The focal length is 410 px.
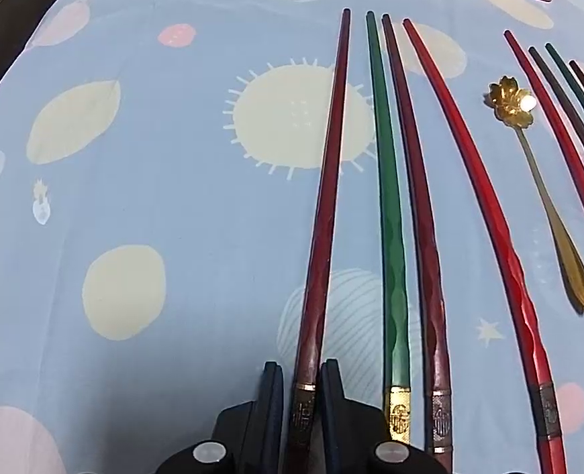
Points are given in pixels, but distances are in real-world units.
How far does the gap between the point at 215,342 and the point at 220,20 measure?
17.1 centimetres

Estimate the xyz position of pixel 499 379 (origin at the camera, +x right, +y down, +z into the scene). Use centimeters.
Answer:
(7.1, 4.7, 12.2)

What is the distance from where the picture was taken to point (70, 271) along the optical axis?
0.14 metres

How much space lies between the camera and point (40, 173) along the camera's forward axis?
15.6 centimetres

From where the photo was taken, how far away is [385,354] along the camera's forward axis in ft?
0.41

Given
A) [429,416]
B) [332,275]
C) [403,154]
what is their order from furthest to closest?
[403,154] → [332,275] → [429,416]

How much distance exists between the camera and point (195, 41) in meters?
0.19

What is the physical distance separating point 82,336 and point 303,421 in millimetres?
79

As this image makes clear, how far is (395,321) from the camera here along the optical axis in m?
0.13

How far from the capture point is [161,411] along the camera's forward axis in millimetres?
116

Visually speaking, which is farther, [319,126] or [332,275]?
[319,126]

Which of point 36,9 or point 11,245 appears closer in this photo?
point 11,245

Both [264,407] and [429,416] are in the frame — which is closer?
[264,407]

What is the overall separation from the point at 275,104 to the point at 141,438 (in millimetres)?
141

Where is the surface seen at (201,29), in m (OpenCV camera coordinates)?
(-0.049, -0.112, 0.198)

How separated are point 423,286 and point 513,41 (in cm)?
18.3

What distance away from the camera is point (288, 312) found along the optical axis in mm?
132

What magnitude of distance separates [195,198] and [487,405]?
0.417 ft

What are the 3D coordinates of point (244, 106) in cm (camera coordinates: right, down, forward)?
(-2.1, -5.7, 17.3)

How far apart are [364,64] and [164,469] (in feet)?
0.62

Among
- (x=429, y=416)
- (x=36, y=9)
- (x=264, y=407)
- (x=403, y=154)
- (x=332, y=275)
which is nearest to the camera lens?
(x=264, y=407)

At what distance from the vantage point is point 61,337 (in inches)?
4.93

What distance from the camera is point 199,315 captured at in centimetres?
13.1
